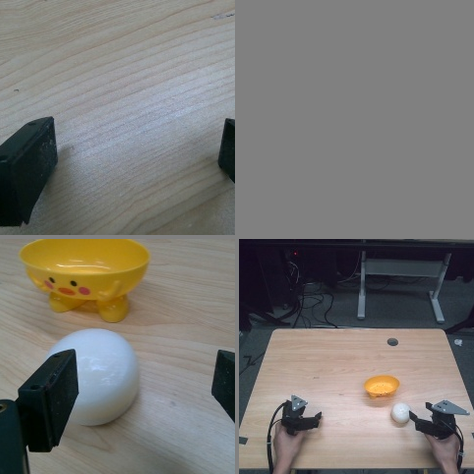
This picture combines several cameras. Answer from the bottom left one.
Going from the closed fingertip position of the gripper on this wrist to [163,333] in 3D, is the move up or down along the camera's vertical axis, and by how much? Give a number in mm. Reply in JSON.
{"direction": "up", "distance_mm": 28}

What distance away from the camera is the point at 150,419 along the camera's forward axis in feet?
0.480

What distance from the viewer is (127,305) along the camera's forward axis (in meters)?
0.214

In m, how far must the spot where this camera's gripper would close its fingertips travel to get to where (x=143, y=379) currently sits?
0.057

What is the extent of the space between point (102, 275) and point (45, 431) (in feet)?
0.431

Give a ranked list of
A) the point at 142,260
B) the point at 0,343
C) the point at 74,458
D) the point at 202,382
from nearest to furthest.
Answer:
1. the point at 74,458
2. the point at 202,382
3. the point at 142,260
4. the point at 0,343

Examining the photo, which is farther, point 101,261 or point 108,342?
point 101,261

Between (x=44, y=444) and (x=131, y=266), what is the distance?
180 mm

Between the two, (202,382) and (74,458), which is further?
(202,382)

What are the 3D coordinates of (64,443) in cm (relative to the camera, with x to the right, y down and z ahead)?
(-3.5, 5.8, 14.3)

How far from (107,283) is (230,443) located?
14.5cm

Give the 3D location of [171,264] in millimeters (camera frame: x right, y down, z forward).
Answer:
(70, -117, 269)

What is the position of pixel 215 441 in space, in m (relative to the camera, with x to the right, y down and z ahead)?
(0.063, 0.054, 0.133)

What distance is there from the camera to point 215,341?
183 millimetres

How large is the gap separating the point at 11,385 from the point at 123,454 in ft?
0.351

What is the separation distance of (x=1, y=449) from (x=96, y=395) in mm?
78

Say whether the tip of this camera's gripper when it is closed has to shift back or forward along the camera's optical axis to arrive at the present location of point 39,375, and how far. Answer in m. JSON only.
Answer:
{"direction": "back", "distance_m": 0.038}

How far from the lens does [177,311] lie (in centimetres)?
21.2

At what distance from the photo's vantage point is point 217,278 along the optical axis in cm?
24.0

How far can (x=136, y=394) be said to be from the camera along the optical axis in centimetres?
16.0

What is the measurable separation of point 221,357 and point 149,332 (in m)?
0.116

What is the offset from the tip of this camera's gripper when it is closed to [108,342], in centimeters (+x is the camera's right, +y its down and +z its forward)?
(-2.0, -1.6, 3.0)

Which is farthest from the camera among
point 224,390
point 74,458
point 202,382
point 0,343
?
point 0,343

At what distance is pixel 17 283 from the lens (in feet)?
0.911

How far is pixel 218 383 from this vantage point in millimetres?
88

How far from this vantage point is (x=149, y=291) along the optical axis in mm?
238

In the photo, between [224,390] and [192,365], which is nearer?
[224,390]
